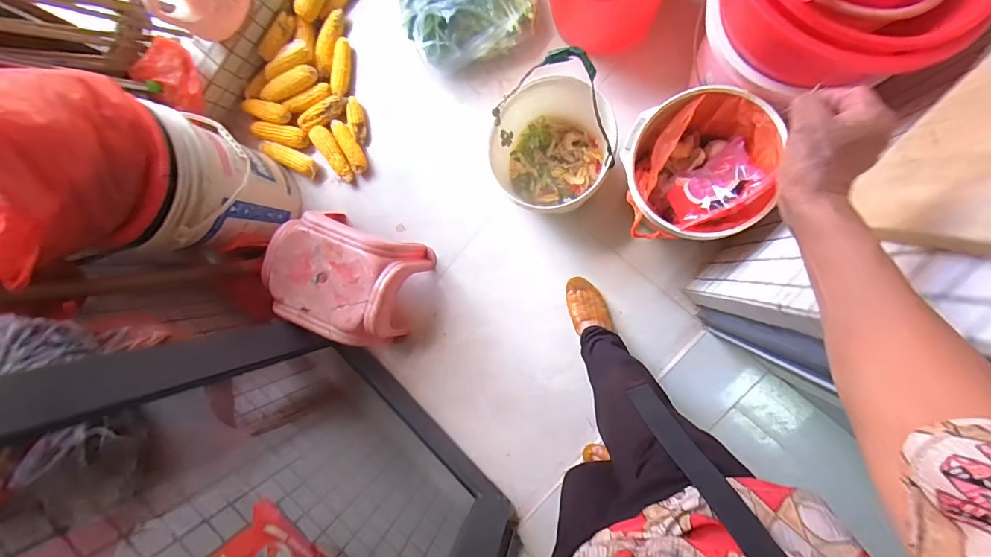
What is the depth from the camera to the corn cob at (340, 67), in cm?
120.6
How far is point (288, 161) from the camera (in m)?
1.218
